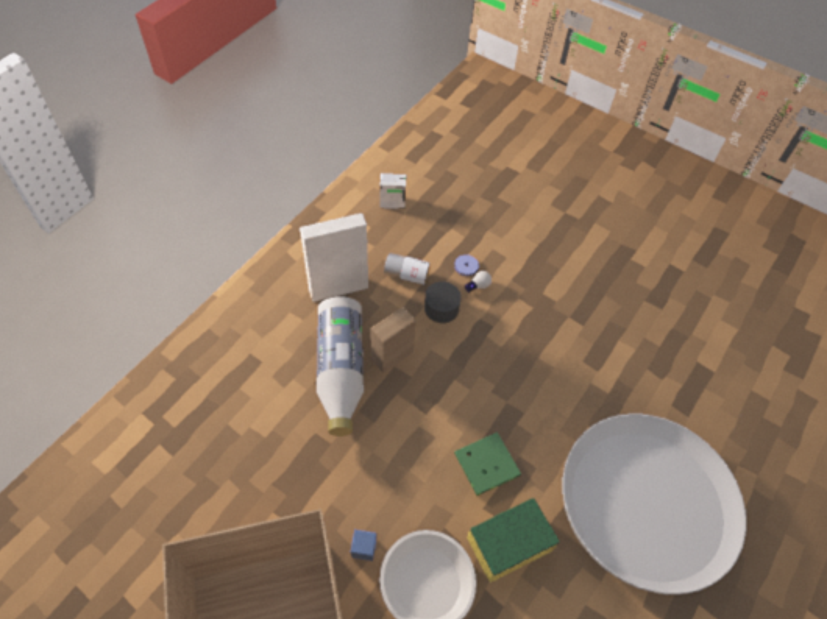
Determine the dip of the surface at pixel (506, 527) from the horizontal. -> ~0°
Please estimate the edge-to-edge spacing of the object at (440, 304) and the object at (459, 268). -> ~4.0 cm
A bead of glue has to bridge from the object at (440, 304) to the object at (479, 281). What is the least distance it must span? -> ~1.9 cm
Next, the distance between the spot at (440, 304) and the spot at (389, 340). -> ~12.0 cm
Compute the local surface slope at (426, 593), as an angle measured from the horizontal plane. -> ~0°
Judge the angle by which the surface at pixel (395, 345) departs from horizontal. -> ~89°
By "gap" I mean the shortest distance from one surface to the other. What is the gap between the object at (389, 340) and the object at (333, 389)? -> ~1.2 cm
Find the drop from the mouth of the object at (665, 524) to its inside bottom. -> ~2.3 cm
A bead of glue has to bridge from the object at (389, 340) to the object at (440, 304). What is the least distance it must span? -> ~5.2 cm
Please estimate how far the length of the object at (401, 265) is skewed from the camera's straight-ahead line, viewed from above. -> ~77°
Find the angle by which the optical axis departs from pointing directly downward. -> ~32°
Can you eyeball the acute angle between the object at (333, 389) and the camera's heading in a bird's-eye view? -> ~7°
